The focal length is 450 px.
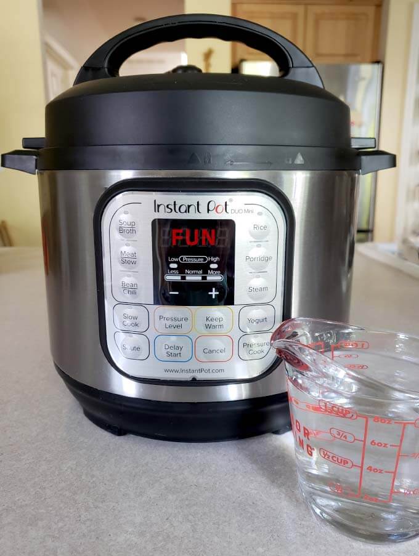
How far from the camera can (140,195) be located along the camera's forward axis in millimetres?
306

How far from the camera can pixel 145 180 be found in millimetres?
302

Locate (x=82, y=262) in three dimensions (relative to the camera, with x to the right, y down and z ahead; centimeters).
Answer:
(-10, -1, 34)

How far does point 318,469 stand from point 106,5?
13.4 ft

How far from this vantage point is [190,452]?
36 centimetres

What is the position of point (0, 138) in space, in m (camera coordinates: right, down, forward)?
(-1.18, -0.78, 2.52)

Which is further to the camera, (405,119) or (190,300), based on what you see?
(405,119)

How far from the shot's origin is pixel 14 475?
337mm

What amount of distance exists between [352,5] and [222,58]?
961mm

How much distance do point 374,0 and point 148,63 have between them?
11.9 feet

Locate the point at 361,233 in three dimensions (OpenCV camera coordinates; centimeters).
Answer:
(103, -30, 303)

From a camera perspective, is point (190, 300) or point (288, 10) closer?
point (190, 300)

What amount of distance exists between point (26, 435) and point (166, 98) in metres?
0.31

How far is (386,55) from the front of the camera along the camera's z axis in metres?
2.78

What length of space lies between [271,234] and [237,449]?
179 mm

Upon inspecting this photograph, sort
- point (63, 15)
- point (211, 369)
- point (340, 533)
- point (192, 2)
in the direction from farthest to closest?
point (63, 15), point (192, 2), point (211, 369), point (340, 533)

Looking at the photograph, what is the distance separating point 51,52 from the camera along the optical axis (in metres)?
4.45

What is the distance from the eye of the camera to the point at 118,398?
35 cm

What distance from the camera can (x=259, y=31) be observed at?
0.37 meters

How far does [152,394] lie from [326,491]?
0.14 m

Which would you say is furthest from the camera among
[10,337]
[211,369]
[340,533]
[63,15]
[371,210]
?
[63,15]

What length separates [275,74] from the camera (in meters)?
2.68
